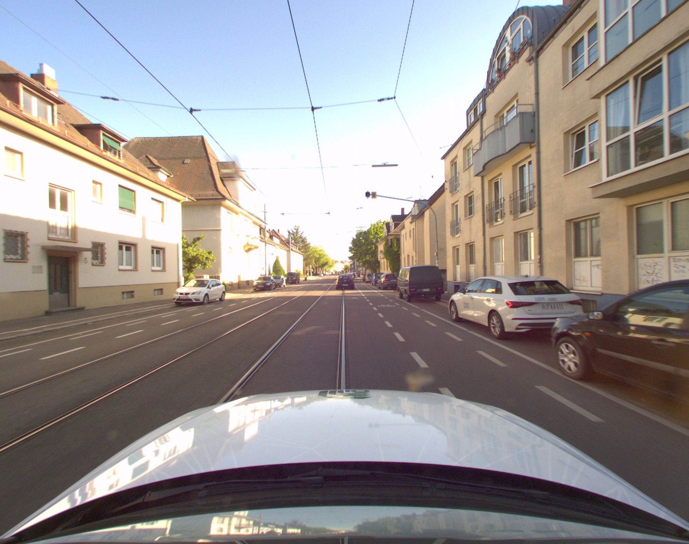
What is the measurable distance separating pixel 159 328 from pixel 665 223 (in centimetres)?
1302

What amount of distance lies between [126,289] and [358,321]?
43.8ft

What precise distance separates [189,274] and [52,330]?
53.1 ft

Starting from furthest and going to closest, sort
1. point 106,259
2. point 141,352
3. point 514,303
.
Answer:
point 106,259 → point 514,303 → point 141,352

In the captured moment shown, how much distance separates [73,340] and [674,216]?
14.3 meters

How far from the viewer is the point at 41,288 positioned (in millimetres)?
11559

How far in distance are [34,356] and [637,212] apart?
13.8 m

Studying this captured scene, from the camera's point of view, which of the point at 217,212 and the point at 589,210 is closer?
the point at 589,210

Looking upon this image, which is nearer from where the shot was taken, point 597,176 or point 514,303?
point 514,303

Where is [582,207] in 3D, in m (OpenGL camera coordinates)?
(6.92, 1.85, -9.26)

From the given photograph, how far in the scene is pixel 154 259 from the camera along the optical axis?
62.3 ft

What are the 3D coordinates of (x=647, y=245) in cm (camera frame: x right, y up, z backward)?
(715, 61, -753)

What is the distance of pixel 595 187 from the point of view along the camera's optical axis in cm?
790

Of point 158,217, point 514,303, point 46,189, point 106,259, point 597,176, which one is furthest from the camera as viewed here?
point 158,217

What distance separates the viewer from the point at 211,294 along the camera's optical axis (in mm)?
17626

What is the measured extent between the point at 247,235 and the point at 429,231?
1938 cm

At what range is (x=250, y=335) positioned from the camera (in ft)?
25.8

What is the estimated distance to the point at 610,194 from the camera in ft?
24.8

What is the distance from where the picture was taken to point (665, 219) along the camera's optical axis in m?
7.06

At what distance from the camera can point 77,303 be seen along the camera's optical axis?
1316cm

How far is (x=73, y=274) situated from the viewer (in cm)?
1308

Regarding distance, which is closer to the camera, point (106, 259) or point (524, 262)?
point (524, 262)

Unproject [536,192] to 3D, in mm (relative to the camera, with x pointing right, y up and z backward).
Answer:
(6898, 2818, -11419)
